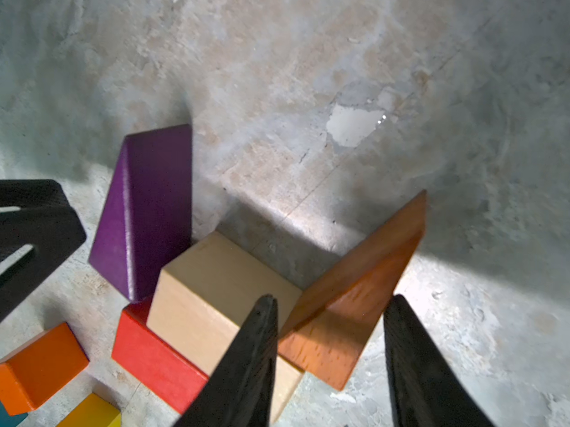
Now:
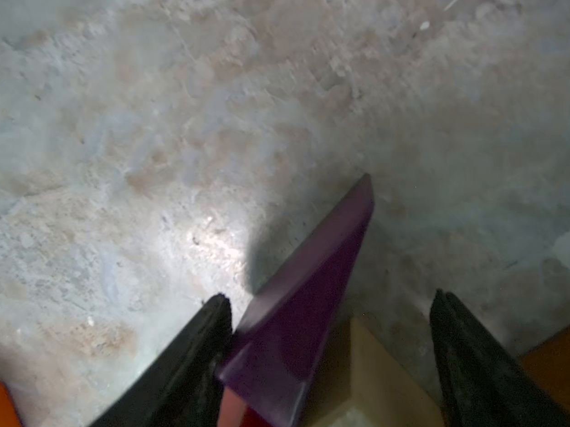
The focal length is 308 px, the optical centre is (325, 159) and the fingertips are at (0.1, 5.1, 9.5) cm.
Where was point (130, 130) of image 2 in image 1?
[65, 139]
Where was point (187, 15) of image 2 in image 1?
[64, 55]
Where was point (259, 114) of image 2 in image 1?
[116, 101]
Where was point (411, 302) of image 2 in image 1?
[250, 209]
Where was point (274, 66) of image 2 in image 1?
[111, 66]
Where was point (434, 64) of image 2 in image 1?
[191, 23]
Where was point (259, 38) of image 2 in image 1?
[99, 52]
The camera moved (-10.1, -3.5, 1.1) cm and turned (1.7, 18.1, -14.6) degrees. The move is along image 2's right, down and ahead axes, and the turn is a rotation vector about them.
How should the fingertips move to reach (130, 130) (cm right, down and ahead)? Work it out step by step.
In image 1: (65, 139)
Lens distortion: small
Corrected for the turn = (65, 139) rotated by (-1.7, -18.1, 14.6) degrees = (-147, 33)
Shift in x = -147 - 130 = -277 px
Pixels from centre = -147 - 325 = -472 px
Depth = (focal length · move right - pixels from centre · move ahead) / shift = (308 · (-10.1) - (-472) · 1.1) / (-277) = (-3110.8 - (-519.2)) / (-277) = -2591.6 / (-277) = 9.4 cm
Right of the camera = (x - centre x) · depth / focal length = (130 - 325) · 9.4 / 308 = -6.0 cm
Down from the camera = (y - centre y) · depth / focal length = (130 - 159) · 9.4 / 308 = -0.9 cm
Offset = (right, down, depth) - fingertips = (-6.0, -0.9, 9.4) - (0.1, 5.1, 9.5) = (-6.1, -6.0, -0.1) cm
Would the fingertips close on that exact spot? no
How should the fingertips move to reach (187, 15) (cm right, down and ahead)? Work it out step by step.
In image 1: (64, 55)
Lens distortion: small
Corrected for the turn = (64, 55) rotated by (-1.7, -18.1, 14.6) degrees = (-108, -78)
Shift in x = -108 - 187 = -295 px
Pixels from centre = -108 - 325 = -433 px
Depth = (focal length · move right - pixels from centre · move ahead) / shift = (308 · (-10.1) - (-433) · 1.1) / (-295) = (-3110.8 - (-476.3)) / (-295) = -2634.5 / (-295) = 8.9 cm
Right of the camera ≈ -4.0 cm
Down from the camera ≈ -3.9 cm
Offset = (right, down, depth) - fingertips = (-4.0, -3.9, 8.9) - (0.1, 5.1, 9.5) = (-4.1, -9.0, -0.6) cm
Would the fingertips close on that exact spot? no
